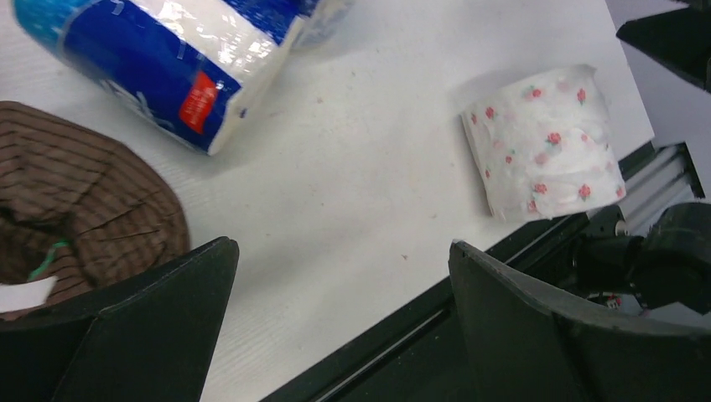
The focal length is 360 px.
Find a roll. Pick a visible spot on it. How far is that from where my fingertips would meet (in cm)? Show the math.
Where the fingertips would meet: pixel (340, 246), depth ≈ 14.9 cm
Roll: pixel (537, 126), depth ≈ 28.9 cm
Ahead = object depth - fingertip depth = 28.9 - 14.9 = 14.0 cm
Right of the fingertips ≈ 15.2 cm
Down from the fingertips ≈ -8.1 cm
Straight-line distance = √(ahead² + right² + down²) = √(14.0² + 15.2² + (-8.1)²) = 22.2 cm
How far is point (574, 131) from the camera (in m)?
0.282
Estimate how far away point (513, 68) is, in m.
0.415
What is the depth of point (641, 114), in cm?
52.0
